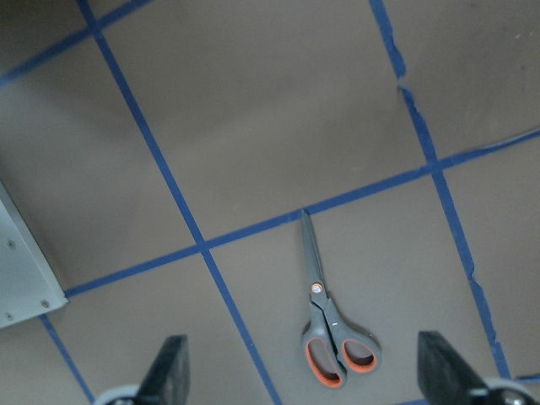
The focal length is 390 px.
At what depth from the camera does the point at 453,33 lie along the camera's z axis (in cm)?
31.1

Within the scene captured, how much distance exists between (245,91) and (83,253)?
25.7cm

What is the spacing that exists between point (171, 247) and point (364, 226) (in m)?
0.200

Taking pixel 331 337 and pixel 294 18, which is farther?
pixel 331 337

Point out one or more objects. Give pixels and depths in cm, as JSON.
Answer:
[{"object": "scissors", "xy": [330, 324], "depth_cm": 39.6}]

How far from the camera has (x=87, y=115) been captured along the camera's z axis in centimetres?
38.9

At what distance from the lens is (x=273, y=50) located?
0.340m

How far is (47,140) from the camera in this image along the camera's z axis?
40.5 centimetres

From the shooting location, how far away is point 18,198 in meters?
0.432

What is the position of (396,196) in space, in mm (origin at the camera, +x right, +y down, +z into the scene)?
(114, -7, 355)

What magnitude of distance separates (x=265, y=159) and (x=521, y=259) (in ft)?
0.813

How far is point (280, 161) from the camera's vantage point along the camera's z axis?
36.7 centimetres

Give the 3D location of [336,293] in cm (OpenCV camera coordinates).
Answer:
(6.5, 9.0, 39.3)

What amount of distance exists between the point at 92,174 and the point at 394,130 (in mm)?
302

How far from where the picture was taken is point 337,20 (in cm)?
32.5

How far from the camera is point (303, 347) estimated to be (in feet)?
1.346

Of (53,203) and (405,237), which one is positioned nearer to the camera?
(405,237)

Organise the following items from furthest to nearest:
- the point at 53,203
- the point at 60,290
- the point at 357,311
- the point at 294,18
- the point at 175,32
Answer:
the point at 60,290 → the point at 53,203 → the point at 357,311 → the point at 175,32 → the point at 294,18
